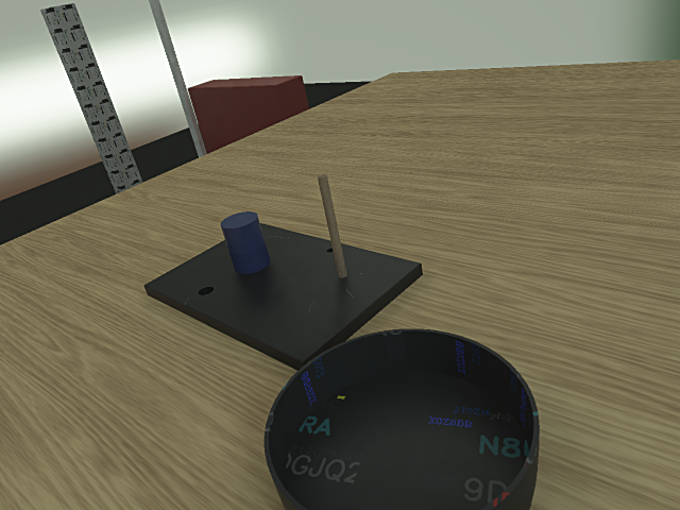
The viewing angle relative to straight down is 62 degrees.
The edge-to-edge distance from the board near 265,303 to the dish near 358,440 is 23 mm.
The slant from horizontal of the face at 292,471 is 0 degrees.
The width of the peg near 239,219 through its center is 25 mm.
